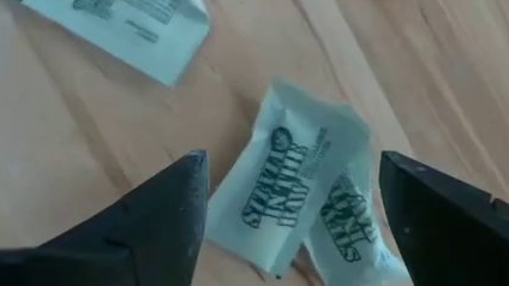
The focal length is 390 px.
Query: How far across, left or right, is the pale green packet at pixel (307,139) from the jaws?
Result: right by 0.4 cm
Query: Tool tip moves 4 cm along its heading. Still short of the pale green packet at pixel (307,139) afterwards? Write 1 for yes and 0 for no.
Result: 0
